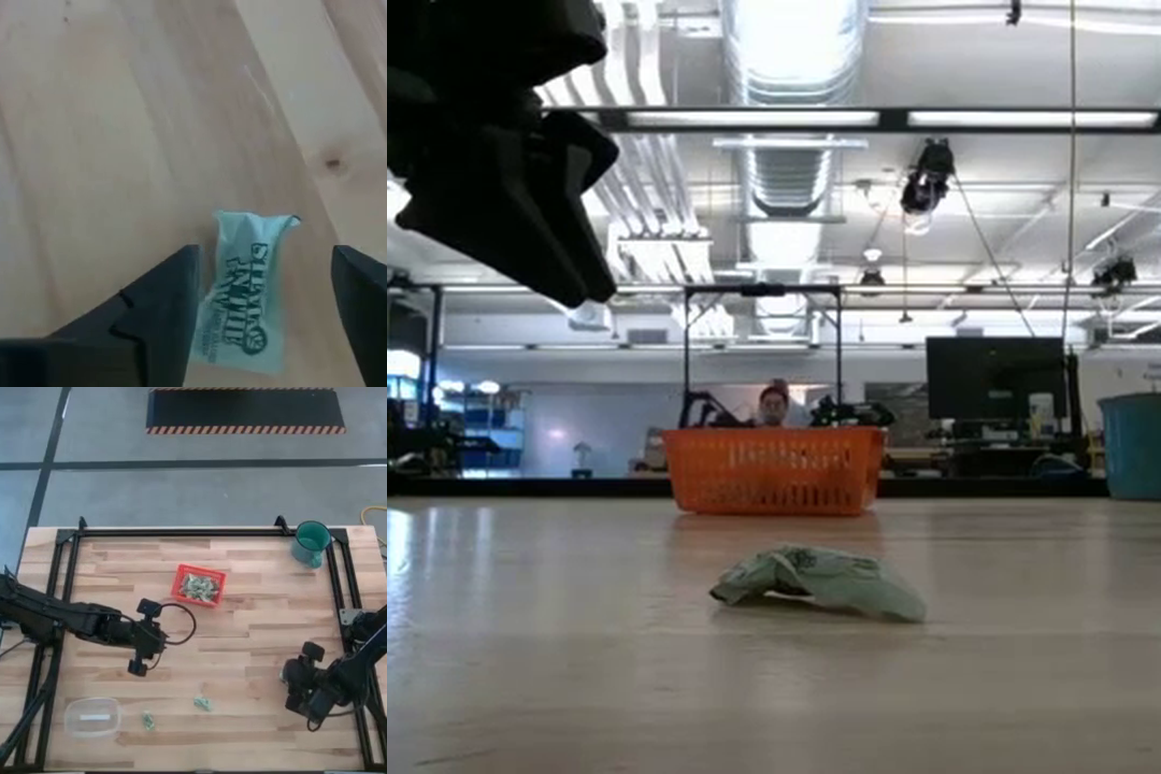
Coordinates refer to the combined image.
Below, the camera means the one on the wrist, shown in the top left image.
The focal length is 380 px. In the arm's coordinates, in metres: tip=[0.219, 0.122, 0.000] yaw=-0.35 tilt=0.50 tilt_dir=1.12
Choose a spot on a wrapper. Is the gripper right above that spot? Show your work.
Wrapper: at (244, 289)
Where the gripper would land: (273, 265)
Error right in the image ≈ -0.009 m
Error up in the image ≈ -0.008 m
Image right, in the arm's axes = (cos(yaw), sin(yaw)) = (cos(-0.35), sin(-0.35)) = (0.939, -0.343)
Image up, in the arm's axes = (-sin(yaw), cos(yaw)) = (0.343, 0.939)
Move = error right × image right + error up × image up = -0.009 × (0.939, -0.343) + (-0.008) × (0.343, 0.939) = (-0.011, -0.004) m
Target = tip + move = (0.219, 0.122) + (-0.011, -0.004) = (0.208, 0.118) m
Distance to move = √((-0.011)² + (-0.004)²) = 0.012 m
Lined up (within 0.02 m)? 0.012 < 0.02, so yes
